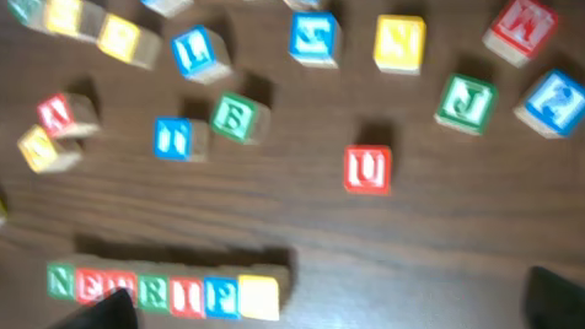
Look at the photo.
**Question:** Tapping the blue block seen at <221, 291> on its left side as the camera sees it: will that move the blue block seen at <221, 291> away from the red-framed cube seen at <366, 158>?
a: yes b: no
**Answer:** b

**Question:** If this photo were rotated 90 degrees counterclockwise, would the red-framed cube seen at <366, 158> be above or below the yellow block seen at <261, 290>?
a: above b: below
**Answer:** a

